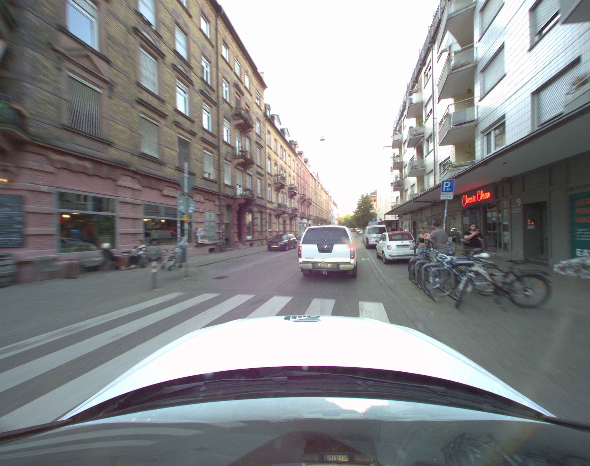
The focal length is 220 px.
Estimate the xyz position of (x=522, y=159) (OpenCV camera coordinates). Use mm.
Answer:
(7048, -2260, 6980)

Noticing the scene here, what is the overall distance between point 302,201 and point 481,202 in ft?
109

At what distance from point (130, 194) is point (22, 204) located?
3.52m

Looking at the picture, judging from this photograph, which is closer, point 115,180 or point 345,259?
point 345,259

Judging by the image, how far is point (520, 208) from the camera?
28.0 ft

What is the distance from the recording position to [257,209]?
23937 mm

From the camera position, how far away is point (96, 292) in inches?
235

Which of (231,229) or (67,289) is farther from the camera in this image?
(231,229)

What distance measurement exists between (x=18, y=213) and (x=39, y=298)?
140 inches

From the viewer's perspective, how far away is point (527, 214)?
8400 millimetres

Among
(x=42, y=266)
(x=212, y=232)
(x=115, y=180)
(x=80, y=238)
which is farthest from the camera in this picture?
(x=212, y=232)

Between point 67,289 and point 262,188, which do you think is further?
point 262,188

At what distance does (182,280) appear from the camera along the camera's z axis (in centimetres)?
764

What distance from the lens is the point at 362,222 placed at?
2593 inches

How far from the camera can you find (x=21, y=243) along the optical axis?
22.7ft

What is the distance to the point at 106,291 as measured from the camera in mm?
6093

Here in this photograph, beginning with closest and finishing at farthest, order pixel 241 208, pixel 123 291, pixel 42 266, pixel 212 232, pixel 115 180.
pixel 123 291 < pixel 42 266 < pixel 115 180 < pixel 212 232 < pixel 241 208

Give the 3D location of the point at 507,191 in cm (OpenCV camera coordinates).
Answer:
(871, -167, 921)

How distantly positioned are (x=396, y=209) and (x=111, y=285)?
24.6m

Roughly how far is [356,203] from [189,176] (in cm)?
6199

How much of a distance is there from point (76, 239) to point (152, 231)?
13.1 feet

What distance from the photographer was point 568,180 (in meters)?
6.56

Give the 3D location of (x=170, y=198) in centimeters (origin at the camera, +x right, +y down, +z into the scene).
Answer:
(-736, -187, 1265)
